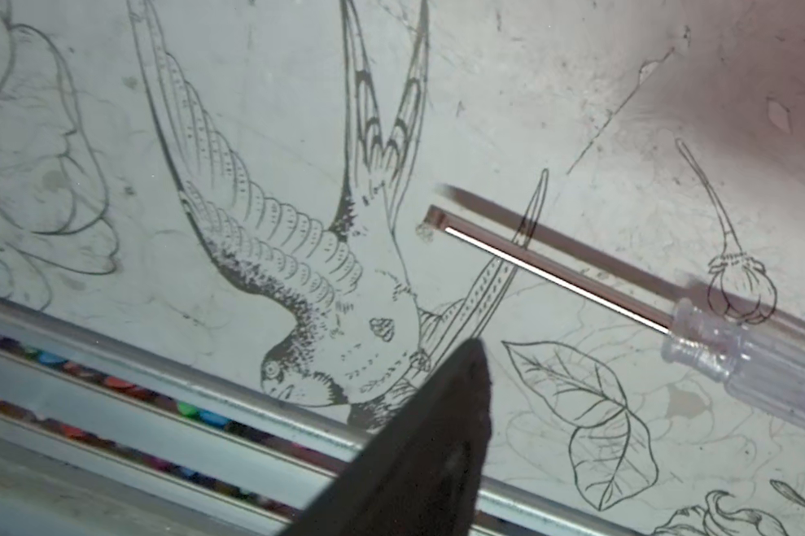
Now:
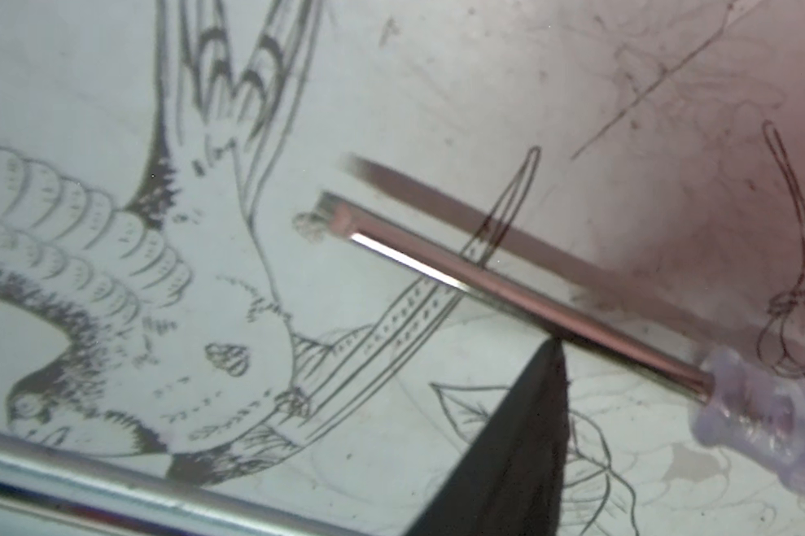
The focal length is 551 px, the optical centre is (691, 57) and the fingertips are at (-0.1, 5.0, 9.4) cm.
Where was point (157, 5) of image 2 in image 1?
[346, 108]
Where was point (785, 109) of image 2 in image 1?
[686, 129]
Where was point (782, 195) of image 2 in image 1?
[698, 186]
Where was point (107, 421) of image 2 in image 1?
[314, 380]
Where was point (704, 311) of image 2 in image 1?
[667, 275]
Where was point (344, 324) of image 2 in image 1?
[447, 299]
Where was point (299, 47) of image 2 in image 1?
[415, 123]
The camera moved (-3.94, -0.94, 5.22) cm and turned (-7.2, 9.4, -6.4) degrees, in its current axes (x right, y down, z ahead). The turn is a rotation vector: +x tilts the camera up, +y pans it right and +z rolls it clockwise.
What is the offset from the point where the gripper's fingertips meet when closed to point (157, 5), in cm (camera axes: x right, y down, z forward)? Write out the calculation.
In image 1: (346, 108)
Lens distortion: small
Without the rotation = (346, 108) rotated by (7.2, -9.4, 6.4) degrees = (204, -9)
Disparity in x = 204 - 157 = 47 px
Pixels from centre = 204 - 691 = -487 px
Depth = (focal length × move right - pixels from centre × move ahead) / disparity = (551 × (-3.94) - (-487) × 5.22) / 47 = (-2170.94 - (-2542.14)) / 47 = 371.2 / 47 = 7.9 cm
Right of the camera = (x - centre x) × depth / focal length = (157 - 691) × 7.9 / 551 = -7.7 cm
Down from the camera = (y - centre y) × depth / focal length = (5 - 57) × 7.9 / 551 = -0.7 cm
Offset = (right, down, depth) - fingertips = (-7.7, -0.7, 7.9) - (-0.1, 5.0, 9.4) = (-7.6, -5.7, -1.5) cm
Would the fingertips close on that exact spot? no
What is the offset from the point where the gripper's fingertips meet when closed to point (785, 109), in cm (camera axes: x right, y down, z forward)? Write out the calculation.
In image 1: (686, 129)
Lens distortion: small
Without the rotation = (686, 129) rotated by (7.2, -9.4, 6.4) degrees = (591, 54)
Disparity in x = 591 - 785 = -194 px
Pixels from centre = 591 - 691 = -100 px
Depth = (focal length × move right - pixels from centre × move ahead) / disparity = (551 × (-3.94) - (-100) × 5.22) / (-194) = (-2170.94 - (-522)) / (-194) = -1648.94 / (-194) = 8.5 cm
Right of the camera = (x - centre x) × depth / focal length = (785 - 691) × 8.5 / 551 = 1.5 cm
Down from the camera = (y - centre y) × depth / focal length = (109 - 57) × 8.5 / 551 = 0.8 cm
Offset = (right, down, depth) - fingertips = (1.5, 0.8, 8.5) - (-0.1, 5.0, 9.4) = (1.6, -4.2, -0.9) cm
Would the fingertips close on that exact spot? no
